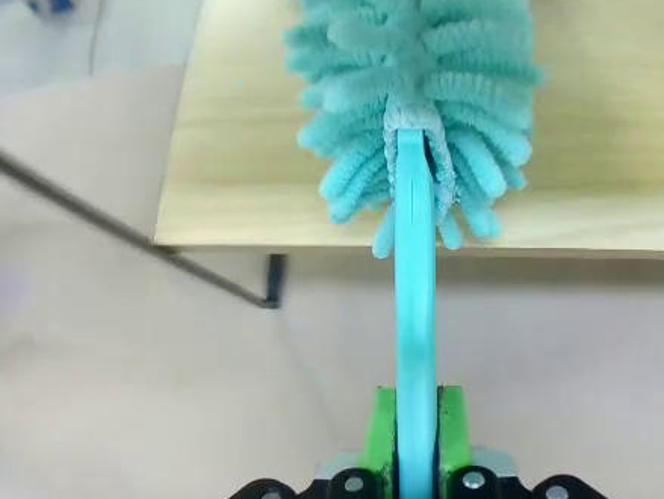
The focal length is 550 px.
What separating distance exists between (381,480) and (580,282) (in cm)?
28.5

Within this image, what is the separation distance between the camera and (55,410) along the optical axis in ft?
1.32

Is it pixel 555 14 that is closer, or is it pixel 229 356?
pixel 555 14

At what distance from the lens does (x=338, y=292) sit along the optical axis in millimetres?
376

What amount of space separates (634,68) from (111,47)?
5.845 ft

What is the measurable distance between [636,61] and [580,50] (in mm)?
27

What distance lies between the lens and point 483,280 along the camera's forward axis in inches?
14.08

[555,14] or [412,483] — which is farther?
[555,14]

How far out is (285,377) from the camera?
1.211 feet

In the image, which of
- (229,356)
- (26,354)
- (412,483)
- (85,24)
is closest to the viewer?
(412,483)

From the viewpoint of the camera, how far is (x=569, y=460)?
0.32 metres

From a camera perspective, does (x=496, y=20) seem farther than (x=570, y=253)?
No

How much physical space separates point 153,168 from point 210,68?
204 millimetres

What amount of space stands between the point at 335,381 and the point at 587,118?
0.24 meters

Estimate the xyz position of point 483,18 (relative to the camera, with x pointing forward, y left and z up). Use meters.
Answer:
(0.124, -0.036, 0.058)

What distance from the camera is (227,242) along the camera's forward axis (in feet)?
0.73

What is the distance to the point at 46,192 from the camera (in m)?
0.16

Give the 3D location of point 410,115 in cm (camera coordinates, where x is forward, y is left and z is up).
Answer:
(12.2, -1.8, 3.1)

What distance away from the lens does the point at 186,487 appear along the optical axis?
365 millimetres

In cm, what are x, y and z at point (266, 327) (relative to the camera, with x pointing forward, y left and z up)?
(38.0, 4.6, -5.5)

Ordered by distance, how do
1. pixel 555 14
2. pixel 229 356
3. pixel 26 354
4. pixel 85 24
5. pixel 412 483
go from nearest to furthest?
pixel 412 483 → pixel 555 14 → pixel 229 356 → pixel 26 354 → pixel 85 24

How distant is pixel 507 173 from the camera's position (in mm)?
141
